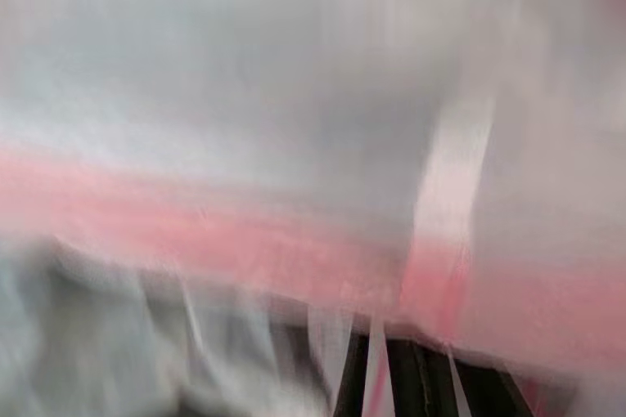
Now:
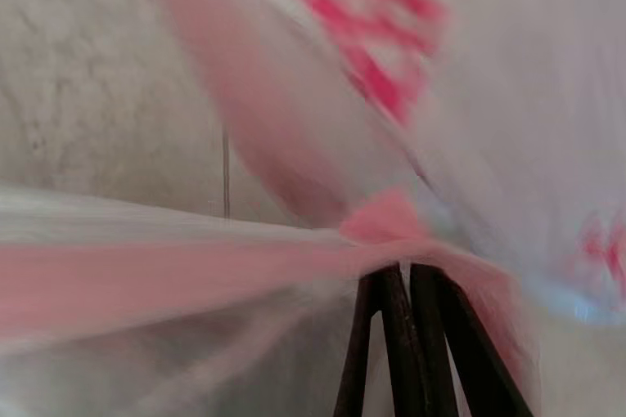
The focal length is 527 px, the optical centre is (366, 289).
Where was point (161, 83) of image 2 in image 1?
out of view
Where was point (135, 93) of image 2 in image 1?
out of view
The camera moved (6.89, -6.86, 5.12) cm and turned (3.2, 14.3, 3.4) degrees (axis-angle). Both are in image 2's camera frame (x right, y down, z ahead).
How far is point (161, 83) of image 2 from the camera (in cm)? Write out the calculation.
Same point in image 1: out of view, so can't triangulate
Depth ≈ 31.6 cm
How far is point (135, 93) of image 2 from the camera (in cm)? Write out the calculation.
Same point in image 1: out of view, so can't triangulate
Depth ≈ 31.8 cm
